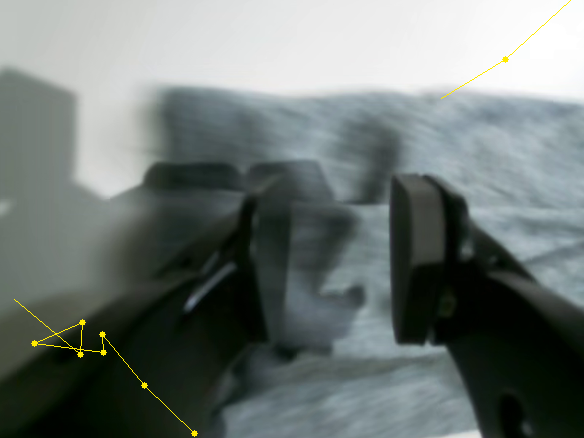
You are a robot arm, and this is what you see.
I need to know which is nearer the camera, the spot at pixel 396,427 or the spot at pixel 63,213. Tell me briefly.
It looks like the spot at pixel 63,213 is nearer.
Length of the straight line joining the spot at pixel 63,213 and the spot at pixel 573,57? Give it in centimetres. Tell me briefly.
23.6 centimetres
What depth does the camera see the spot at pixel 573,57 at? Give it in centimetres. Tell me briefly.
18.2 centimetres from the camera.
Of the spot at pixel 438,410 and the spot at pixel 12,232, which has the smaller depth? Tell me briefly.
I'd say the spot at pixel 12,232.
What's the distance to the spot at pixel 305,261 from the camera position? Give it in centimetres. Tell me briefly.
Depth: 16.1 centimetres.
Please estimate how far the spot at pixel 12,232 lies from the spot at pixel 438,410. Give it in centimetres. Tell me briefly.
The distance is about 18.6 centimetres.
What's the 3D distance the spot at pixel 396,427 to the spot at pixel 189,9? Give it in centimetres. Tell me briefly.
Just about 19.5 centimetres.
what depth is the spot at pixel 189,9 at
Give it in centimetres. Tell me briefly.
Depth: 15.5 centimetres.
